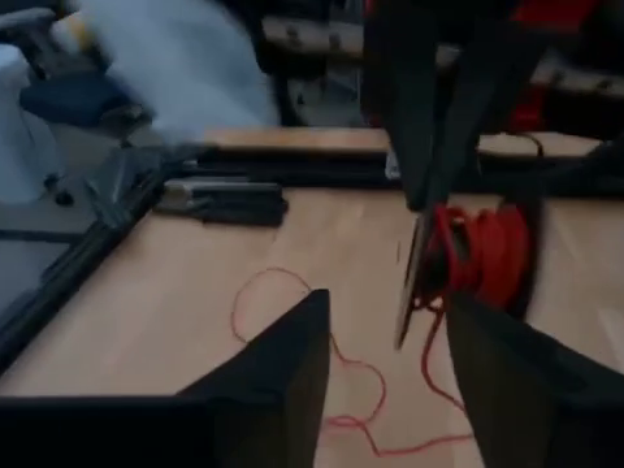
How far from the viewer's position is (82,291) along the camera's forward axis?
0.420 meters

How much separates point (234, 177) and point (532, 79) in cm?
41.4

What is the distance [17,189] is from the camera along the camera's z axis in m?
2.093

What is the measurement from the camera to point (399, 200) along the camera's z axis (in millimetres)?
501

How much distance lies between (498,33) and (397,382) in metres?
0.240

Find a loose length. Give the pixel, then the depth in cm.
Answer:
(380, 376), 31.1 cm

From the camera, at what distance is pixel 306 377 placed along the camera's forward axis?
0.075 meters

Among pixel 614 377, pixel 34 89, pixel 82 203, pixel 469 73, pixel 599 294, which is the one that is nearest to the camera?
pixel 614 377

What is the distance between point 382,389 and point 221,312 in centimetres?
15.9

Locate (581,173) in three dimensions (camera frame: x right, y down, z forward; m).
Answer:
(0.313, -0.070, 0.459)

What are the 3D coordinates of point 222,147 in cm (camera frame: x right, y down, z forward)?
(-12.2, -12.1, 60.2)

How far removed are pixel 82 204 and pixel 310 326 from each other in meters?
2.269

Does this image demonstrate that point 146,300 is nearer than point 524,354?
No

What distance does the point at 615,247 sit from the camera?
0.399 metres

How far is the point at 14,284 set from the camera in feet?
5.459

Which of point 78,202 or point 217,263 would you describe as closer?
point 217,263

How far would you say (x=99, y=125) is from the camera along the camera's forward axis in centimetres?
167.1

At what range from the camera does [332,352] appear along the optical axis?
333 millimetres
